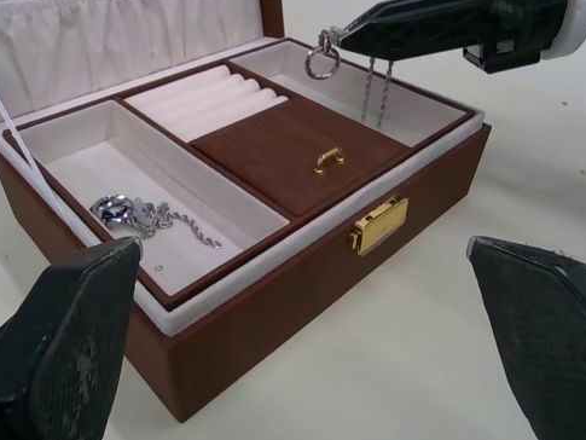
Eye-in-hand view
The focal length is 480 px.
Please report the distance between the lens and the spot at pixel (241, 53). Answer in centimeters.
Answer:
About 32cm
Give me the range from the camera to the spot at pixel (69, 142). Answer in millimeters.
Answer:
About 252mm
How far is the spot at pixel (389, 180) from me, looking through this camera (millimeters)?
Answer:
About 221mm
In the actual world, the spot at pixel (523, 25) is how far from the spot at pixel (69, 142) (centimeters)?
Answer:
About 24cm
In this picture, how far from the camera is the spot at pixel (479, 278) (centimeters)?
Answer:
About 10cm
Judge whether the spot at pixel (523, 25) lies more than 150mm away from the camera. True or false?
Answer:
True
